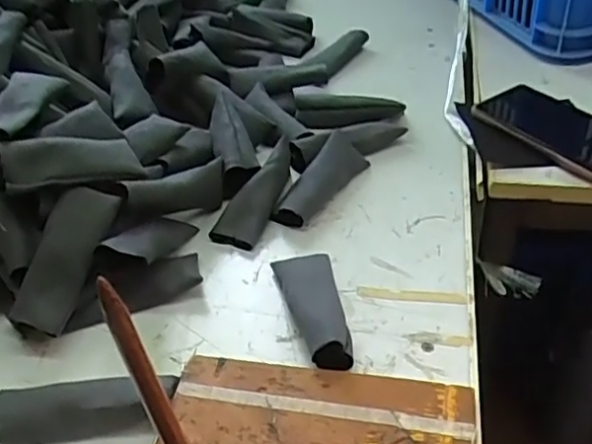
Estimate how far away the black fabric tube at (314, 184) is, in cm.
52.1
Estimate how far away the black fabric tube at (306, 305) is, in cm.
42.2
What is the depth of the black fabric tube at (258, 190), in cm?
51.3
